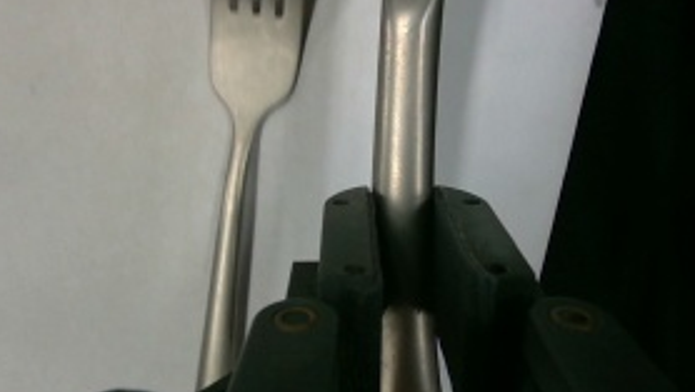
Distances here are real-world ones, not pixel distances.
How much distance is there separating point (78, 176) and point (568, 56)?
136 millimetres

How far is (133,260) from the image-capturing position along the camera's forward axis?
6.00 inches

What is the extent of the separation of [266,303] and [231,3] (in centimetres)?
8.1

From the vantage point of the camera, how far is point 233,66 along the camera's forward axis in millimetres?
144

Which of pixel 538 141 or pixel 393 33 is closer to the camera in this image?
pixel 393 33

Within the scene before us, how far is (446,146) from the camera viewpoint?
0.14 m

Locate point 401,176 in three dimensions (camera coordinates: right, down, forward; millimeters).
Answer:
(9, -3, 95)

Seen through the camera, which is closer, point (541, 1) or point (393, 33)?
point (393, 33)

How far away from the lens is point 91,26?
146 mm

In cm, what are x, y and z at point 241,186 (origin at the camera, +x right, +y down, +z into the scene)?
(-2.9, -0.3, 14.8)

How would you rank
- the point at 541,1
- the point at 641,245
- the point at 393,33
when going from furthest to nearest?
1. the point at 641,245
2. the point at 541,1
3. the point at 393,33

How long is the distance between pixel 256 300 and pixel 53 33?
0.297 feet

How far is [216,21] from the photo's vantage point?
0.14 m

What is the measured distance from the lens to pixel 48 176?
0.495 ft

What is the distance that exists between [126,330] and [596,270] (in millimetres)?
164

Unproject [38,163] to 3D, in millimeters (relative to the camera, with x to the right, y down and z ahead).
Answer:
(-85, -9, 151)

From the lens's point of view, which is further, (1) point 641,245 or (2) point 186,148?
(1) point 641,245

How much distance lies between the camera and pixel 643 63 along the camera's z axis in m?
0.19

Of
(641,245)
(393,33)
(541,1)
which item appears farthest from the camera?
(641,245)

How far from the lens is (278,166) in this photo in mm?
148

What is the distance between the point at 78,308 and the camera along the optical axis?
0.15 meters

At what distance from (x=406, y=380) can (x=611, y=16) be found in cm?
15.3

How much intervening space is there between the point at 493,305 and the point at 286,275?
9.2 centimetres
